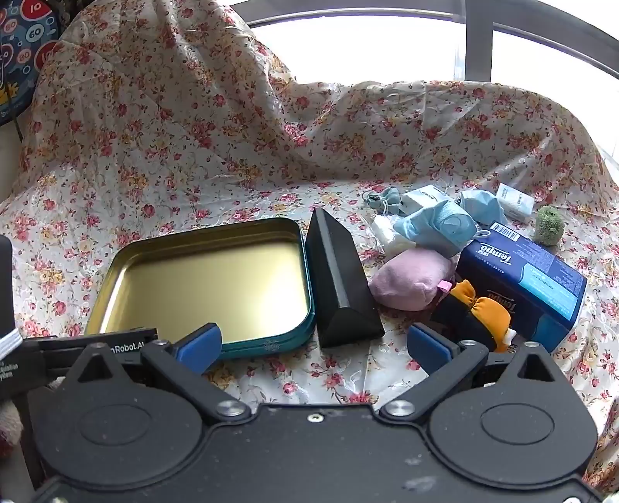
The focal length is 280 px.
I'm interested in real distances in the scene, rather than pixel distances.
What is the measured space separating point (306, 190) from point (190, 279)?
274 millimetres

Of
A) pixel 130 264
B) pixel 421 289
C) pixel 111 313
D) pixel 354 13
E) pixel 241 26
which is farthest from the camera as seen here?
pixel 354 13

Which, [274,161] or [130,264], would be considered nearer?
[130,264]

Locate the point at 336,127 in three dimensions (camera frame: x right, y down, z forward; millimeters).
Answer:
(35, -245, 524)

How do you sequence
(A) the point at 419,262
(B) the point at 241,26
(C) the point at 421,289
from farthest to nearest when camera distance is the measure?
(B) the point at 241,26 → (A) the point at 419,262 → (C) the point at 421,289

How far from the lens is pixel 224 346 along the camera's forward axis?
25.9cm

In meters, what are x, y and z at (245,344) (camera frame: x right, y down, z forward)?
(-0.070, 0.087, 0.262)

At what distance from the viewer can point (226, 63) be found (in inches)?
18.46

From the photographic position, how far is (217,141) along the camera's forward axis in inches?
20.13

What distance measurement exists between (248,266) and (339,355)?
180mm

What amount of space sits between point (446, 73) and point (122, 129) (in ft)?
2.66

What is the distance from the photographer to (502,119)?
43.0cm

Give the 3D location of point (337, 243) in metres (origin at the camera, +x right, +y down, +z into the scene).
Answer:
(0.022, -0.011, 0.332)

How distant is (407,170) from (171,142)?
1.525 feet

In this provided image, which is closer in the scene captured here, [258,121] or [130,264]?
[130,264]

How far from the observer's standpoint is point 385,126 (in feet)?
1.64

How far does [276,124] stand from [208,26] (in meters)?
0.28

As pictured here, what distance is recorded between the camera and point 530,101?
40.3 cm

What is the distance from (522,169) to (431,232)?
33.5 centimetres

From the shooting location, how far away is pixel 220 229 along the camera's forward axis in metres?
0.41

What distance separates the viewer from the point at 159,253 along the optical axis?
412mm

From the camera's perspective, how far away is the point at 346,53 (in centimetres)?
66.2

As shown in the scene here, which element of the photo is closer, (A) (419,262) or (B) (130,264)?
(A) (419,262)
